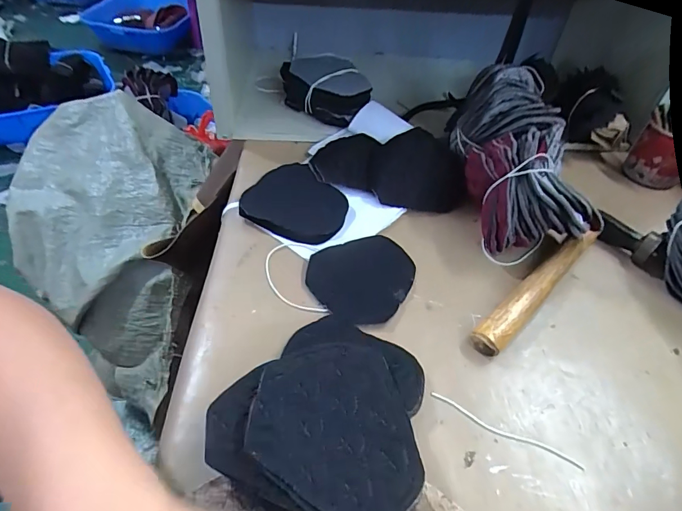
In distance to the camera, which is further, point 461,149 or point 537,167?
point 461,149

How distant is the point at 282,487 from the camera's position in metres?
0.232

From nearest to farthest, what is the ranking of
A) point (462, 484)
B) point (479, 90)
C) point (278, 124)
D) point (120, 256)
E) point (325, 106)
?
point (462, 484) < point (479, 90) < point (325, 106) < point (278, 124) < point (120, 256)

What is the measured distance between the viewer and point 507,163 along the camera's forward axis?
378mm

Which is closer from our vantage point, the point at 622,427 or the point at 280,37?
the point at 622,427

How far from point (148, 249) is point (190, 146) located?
36.2cm

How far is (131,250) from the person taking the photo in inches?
29.77

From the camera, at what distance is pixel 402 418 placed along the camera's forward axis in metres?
0.267

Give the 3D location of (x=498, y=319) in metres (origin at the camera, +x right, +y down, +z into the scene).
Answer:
(0.131, 0.053, 0.344)

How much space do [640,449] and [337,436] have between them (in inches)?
8.73

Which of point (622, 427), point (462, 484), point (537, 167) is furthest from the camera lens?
point (537, 167)

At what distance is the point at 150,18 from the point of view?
5.175 ft

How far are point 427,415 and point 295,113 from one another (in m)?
0.424

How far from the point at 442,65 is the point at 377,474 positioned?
2.236ft

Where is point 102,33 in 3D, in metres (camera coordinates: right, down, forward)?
(-0.952, -0.885, 1.646)

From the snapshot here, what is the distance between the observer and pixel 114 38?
1.620 meters

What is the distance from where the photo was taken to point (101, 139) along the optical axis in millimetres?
812

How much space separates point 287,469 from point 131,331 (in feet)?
2.114

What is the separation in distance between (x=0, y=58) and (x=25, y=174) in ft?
2.777

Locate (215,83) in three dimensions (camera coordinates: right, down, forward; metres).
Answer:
(-0.202, -0.277, 0.666)

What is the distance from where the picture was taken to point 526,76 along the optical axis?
0.427 meters

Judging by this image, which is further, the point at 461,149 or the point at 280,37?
the point at 280,37

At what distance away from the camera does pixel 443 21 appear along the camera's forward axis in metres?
0.661
